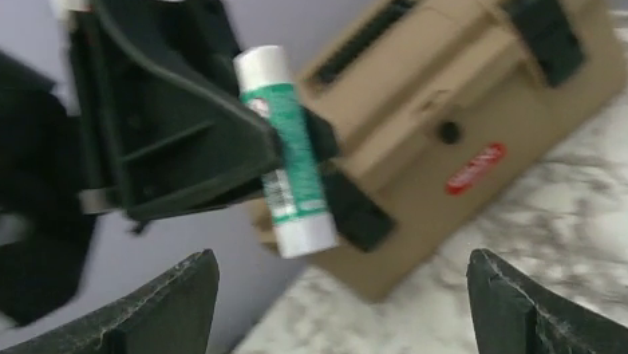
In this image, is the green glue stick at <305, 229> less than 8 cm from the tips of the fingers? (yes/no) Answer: yes
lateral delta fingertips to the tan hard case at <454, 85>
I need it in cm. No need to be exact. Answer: right by 10
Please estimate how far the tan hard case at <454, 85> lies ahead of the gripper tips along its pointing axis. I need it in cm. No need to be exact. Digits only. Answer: 32
